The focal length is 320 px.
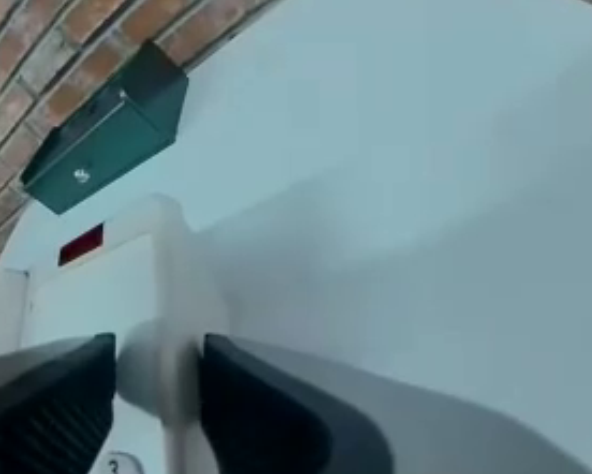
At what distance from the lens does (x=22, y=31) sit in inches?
11.10

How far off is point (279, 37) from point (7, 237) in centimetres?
78.9

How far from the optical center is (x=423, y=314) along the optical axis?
0.142m

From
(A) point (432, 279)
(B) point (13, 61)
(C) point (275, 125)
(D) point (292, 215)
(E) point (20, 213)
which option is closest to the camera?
(A) point (432, 279)

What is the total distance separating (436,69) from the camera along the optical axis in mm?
193

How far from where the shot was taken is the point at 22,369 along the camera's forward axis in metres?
0.062

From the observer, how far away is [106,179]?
33.0 cm

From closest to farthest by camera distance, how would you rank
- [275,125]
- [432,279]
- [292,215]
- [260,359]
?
1. [260,359]
2. [432,279]
3. [292,215]
4. [275,125]

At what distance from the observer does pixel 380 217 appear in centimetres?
17.2

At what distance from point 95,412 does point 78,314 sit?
42 millimetres

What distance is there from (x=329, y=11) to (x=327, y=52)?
0.074m

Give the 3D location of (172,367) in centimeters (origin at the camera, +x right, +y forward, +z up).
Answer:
(-3.9, 10.5, -4.7)

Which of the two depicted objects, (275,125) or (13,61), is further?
(13,61)

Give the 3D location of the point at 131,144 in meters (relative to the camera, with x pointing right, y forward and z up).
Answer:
(-0.165, 0.297, 0.095)

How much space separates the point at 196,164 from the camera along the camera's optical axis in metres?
0.271

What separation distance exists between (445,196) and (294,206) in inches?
3.20

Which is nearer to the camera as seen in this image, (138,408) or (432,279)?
(138,408)

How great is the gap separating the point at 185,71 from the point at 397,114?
339 millimetres

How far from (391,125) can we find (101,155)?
287 mm

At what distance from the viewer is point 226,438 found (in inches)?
4.03

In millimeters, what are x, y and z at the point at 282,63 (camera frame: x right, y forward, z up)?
(-4, 285, 160)

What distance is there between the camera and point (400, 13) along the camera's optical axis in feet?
0.766

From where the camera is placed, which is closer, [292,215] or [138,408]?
[138,408]
